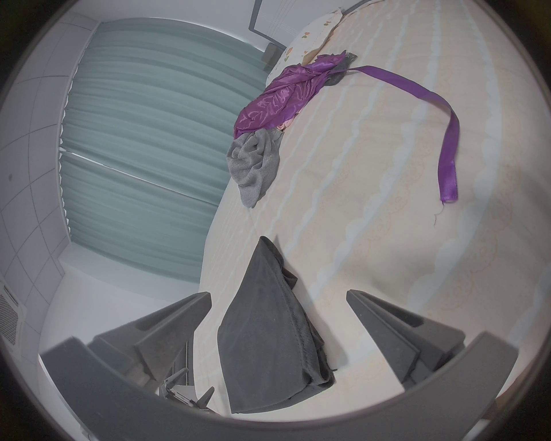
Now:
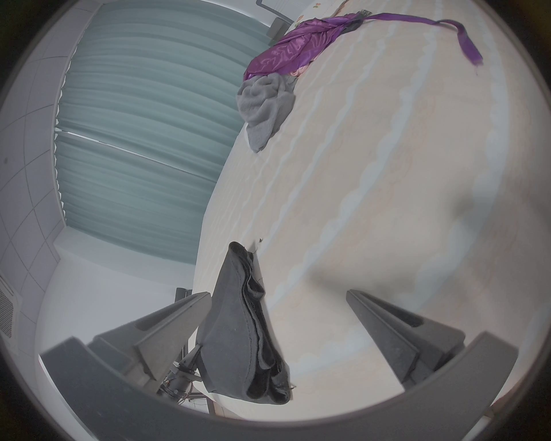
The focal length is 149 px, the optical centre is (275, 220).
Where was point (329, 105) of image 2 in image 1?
[299, 200]
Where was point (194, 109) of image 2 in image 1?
[194, 137]
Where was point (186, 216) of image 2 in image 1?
[188, 237]
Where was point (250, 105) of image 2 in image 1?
[239, 169]
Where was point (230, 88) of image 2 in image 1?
[227, 116]
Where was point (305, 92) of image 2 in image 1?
[286, 162]
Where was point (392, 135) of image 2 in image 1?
[330, 270]
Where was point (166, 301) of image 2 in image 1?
hidden
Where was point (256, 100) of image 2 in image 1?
[244, 165]
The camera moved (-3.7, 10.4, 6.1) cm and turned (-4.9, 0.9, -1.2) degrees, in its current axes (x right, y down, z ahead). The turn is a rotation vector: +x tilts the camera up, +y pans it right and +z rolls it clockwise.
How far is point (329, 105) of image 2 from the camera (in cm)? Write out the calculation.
Match in image 1: (299, 200)
Lens distortion: too large to triangulate
Depth by eye ~ 16.3 cm
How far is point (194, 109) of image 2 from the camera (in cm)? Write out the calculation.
Match in image 1: (194, 137)
Lens distortion: too large to triangulate
Depth by eye ~ 109.2 cm
